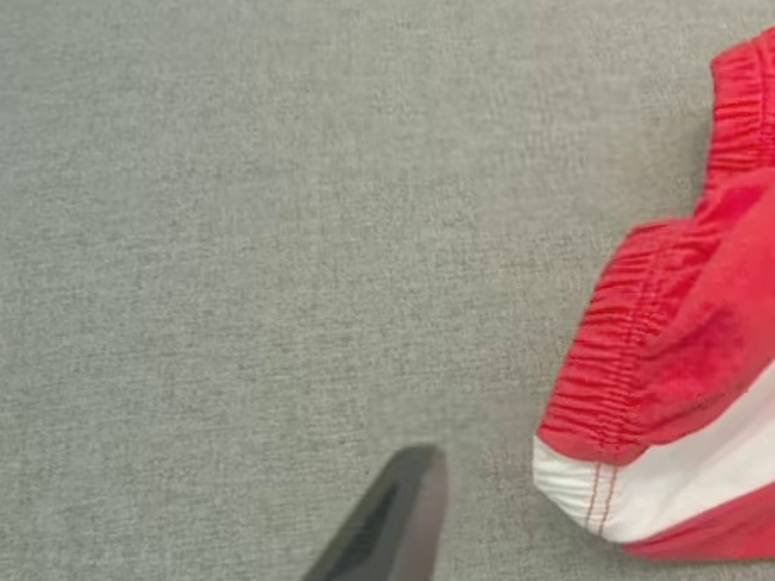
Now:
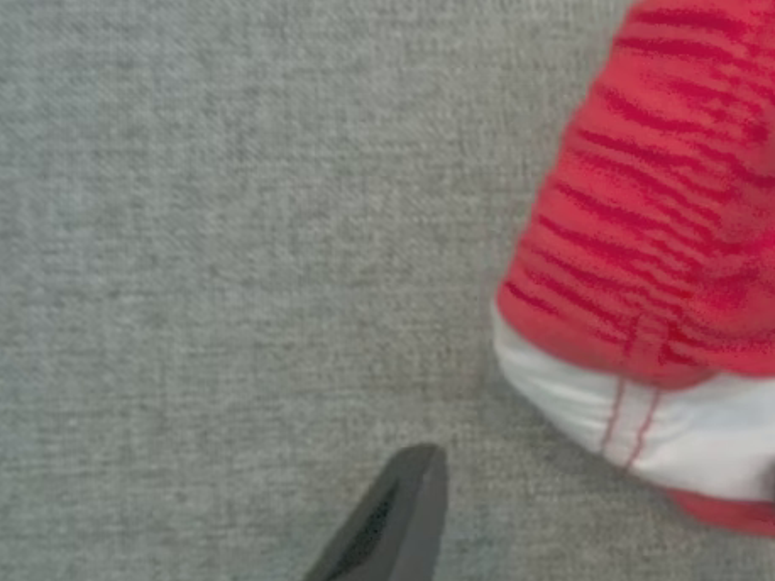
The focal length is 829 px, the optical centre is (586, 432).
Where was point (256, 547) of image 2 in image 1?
hidden
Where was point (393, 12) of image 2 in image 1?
[467, 300]
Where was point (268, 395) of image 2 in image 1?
hidden
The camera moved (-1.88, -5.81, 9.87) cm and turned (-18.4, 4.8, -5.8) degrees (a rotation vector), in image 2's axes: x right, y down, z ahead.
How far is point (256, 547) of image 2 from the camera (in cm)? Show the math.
Same point in image 1: hidden, so can't triangulate
Depth by eye ≈ 11.3 cm
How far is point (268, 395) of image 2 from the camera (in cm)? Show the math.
Same point in image 1: hidden, so can't triangulate
Depth by eye ≈ 11.5 cm
